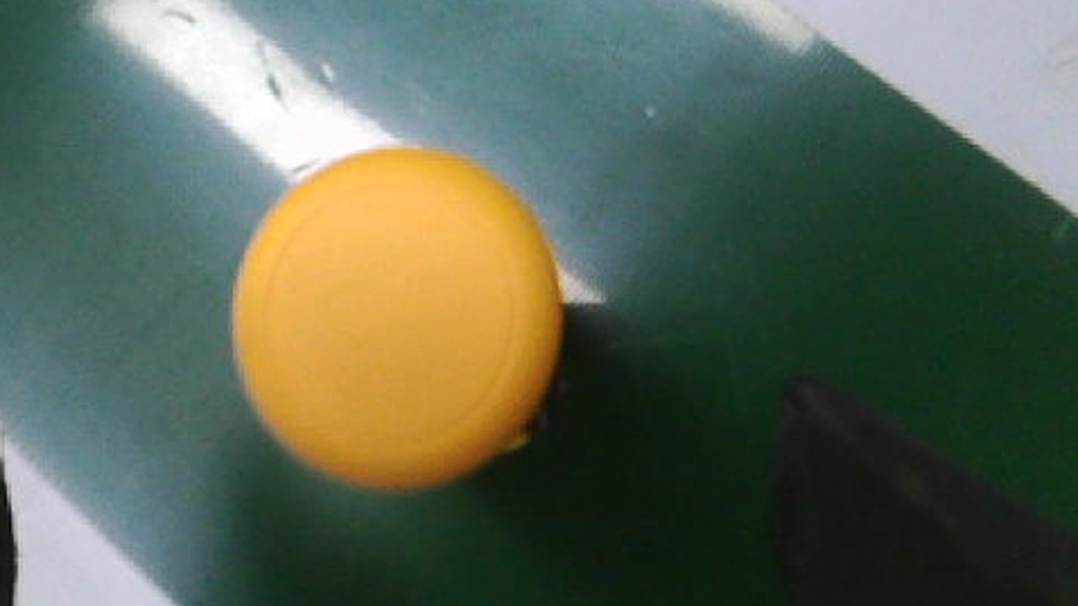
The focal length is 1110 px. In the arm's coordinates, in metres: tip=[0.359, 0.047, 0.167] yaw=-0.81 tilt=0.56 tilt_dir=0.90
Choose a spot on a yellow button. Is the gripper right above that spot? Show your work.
Yellow button: at (398, 313)
Going straight down, the gripper lands at: (411, 480)
Gap right in the image ~ -0.001 m
Gap up in the image ~ 0.018 m
Image right, in the arm's axes = (cos(yaw), sin(yaw)) = (cos(-0.81), sin(-0.81)) = (0.689, -0.724)
Image up, in the arm's axes = (-sin(yaw), cos(yaw)) = (0.724, 0.689)
Move = gap right * image right + gap up * image up = -0.001 * (0.689, -0.724) + 0.018 * (0.724, 0.689) = (0.012, 0.013) m
New position = tip + move = (0.359, 0.047) + (0.012, 0.013) = (0.371, 0.060) m
Distance to move = sqrt(0.012**2 + 0.013**2) = 0.018 m
Lined up (within 0.02 m)? 0.018 < 0.02, so yes
